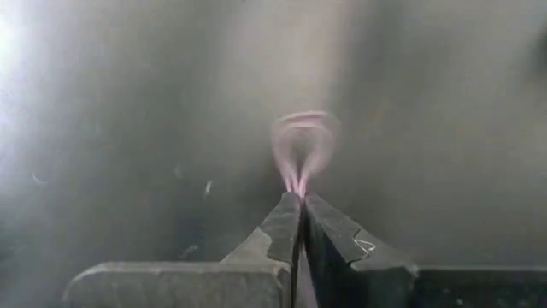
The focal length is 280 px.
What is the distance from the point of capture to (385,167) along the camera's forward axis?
141 mm

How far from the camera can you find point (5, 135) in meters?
0.135

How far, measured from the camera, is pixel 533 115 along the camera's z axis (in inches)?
5.69

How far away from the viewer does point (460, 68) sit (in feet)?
0.472

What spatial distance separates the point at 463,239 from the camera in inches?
5.58

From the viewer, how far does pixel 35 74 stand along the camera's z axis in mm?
136

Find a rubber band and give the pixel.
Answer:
[303, 141]

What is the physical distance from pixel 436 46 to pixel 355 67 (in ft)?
0.147

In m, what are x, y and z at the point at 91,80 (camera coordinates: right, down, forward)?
(-0.092, -0.038, 0.137)

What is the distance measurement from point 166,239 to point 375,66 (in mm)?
137

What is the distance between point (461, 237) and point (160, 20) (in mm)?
190

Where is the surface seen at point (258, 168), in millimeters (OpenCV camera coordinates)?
(-9, 6, 139)

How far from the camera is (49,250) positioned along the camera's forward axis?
5.30 inches

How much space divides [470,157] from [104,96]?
190mm

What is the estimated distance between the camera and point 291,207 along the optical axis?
3.58 inches
